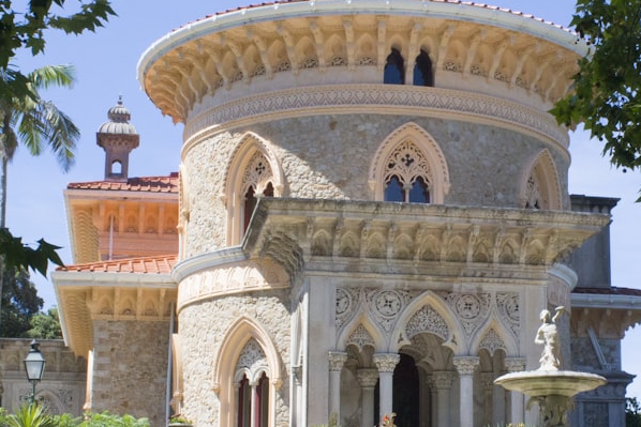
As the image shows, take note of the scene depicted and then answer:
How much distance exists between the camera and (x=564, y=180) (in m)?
26.0

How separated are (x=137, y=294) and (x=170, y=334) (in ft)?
4.02

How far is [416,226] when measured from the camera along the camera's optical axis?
69.1 ft

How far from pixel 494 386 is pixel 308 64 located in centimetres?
720

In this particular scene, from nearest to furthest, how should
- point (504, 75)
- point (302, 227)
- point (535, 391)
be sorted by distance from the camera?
point (535, 391) → point (302, 227) → point (504, 75)

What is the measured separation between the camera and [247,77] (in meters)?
25.2

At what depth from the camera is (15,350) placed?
39672 mm

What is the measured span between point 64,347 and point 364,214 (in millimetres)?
19730

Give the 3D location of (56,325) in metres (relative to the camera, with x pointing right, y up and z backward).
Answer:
(-12.18, -5.22, -58.69)

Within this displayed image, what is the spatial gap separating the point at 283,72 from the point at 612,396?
10.9 meters

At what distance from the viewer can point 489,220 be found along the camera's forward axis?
20979 mm

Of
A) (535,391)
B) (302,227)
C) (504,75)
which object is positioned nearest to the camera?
(535,391)

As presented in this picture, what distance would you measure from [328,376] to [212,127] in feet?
23.3

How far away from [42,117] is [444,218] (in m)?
21.5

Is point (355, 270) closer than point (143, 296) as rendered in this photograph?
Yes

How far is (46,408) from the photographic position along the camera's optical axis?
3761 centimetres

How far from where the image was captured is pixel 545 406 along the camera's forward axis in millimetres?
17378

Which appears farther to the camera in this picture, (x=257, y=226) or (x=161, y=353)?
(x=161, y=353)

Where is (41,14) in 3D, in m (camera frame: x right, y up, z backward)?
(-1.80, 1.29, -8.29)

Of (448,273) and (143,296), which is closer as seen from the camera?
(448,273)

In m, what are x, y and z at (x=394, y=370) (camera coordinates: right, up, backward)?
(1.50, -3.19, -25.08)

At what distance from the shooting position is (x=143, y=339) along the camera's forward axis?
2841cm

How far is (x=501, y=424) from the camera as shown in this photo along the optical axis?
875 inches
